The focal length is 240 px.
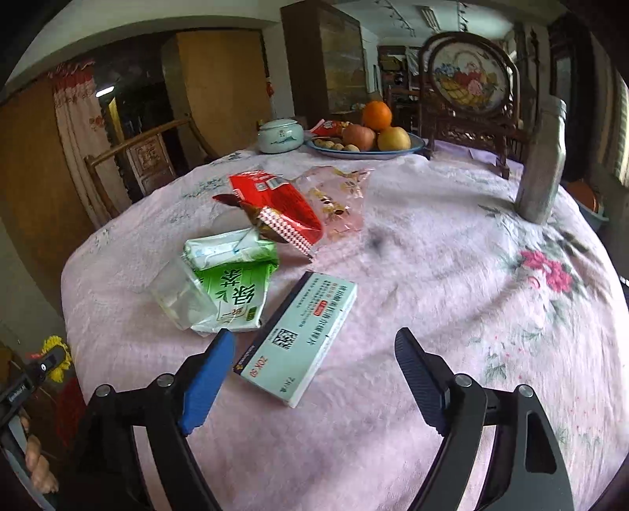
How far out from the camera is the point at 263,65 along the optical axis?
1911mm

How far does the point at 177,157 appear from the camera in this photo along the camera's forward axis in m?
2.891

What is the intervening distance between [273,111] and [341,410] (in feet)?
9.622

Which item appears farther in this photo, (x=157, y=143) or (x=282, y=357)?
(x=157, y=143)

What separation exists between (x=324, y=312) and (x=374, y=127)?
0.503 m

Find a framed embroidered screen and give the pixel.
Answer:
(467, 79)

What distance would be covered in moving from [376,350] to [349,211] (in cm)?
14.2

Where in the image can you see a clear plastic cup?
(181, 298)

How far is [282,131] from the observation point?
22.58 inches

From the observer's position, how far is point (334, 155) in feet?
1.671

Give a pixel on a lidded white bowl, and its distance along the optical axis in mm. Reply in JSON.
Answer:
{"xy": [280, 135], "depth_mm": 575}

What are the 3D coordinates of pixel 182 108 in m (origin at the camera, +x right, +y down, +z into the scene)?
(-1.178, -1.399, 1.541)

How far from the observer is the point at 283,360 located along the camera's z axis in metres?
0.141

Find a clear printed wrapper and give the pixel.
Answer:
(338,197)

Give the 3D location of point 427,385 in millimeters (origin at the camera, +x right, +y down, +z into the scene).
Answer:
(40, 43, 74)

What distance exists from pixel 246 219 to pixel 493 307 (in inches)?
12.48

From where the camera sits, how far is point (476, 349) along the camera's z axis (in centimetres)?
14.0

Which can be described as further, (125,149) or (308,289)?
(125,149)

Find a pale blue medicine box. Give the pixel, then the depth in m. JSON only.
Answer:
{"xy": [302, 333], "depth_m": 0.156}

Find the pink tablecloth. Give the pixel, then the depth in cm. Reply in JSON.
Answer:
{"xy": [432, 275], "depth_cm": 21.1}

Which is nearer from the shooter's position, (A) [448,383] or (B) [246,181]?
(A) [448,383]

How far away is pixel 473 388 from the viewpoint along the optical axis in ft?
0.204

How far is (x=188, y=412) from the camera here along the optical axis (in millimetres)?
59
